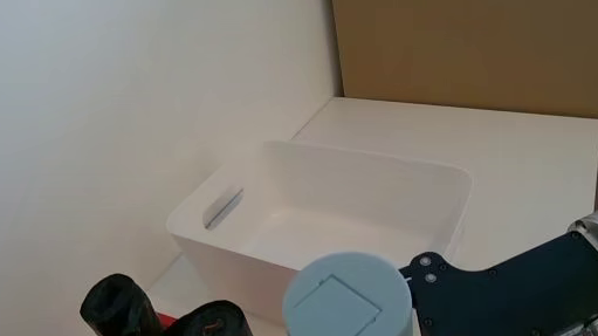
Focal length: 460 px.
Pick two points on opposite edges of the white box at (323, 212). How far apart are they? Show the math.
Physical size ≈ 29.6 cm
Edge pixels: (193, 263), (448, 165)
Size in pixels = √((448 - 193)² + (263 - 165)²) = 273 px
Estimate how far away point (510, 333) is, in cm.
20.9
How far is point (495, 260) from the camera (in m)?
0.54
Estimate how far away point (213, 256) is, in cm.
46.7
